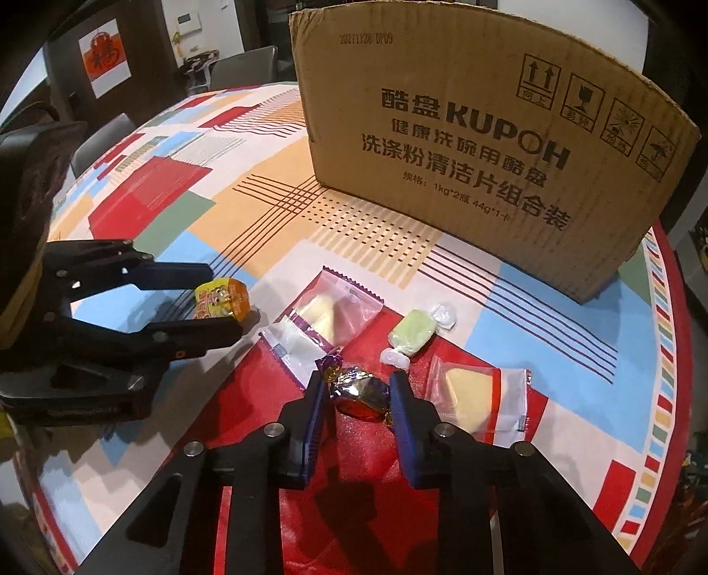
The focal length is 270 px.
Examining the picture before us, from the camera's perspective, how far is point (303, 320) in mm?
141

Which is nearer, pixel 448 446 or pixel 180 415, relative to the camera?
pixel 448 446

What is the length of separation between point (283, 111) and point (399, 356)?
42.5 centimetres

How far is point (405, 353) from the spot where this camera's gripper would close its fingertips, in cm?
2.6

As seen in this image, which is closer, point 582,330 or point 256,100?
point 582,330

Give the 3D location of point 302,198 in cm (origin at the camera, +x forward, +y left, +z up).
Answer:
(21.2, 4.6, 8.8)

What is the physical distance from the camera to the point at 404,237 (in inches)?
7.17

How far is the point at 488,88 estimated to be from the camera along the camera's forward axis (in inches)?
3.30

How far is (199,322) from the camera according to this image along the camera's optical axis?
11.8 cm

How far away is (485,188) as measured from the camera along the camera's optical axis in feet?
0.431

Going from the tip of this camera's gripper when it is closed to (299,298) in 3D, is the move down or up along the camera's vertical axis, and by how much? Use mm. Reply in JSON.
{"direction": "up", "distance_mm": 40}

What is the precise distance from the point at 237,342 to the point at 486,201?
0.549ft

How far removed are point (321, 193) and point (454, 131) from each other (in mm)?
126

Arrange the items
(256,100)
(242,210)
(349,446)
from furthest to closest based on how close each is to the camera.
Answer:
(256,100) > (242,210) > (349,446)

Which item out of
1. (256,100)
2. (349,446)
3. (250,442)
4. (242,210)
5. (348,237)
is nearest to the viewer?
(250,442)

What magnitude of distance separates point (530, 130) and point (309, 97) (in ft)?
0.447

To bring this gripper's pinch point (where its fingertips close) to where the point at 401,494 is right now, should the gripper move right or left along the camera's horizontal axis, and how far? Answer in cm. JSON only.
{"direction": "right", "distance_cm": 1.9}

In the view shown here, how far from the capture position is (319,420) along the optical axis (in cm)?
9.3

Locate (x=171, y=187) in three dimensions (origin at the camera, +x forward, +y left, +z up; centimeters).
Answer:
(25.8, 23.2, 14.5)

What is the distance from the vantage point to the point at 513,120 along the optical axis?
9.0cm

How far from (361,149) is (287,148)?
15.4 centimetres

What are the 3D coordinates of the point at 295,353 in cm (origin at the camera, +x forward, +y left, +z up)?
(13.8, 3.2, -2.5)

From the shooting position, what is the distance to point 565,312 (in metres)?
0.144

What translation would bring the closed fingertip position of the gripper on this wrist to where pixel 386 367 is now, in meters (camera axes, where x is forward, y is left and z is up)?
(0.007, -0.014, 0.005)

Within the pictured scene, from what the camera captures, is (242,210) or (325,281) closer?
(325,281)

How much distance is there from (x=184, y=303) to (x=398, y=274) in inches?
5.84

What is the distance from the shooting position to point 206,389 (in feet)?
0.442
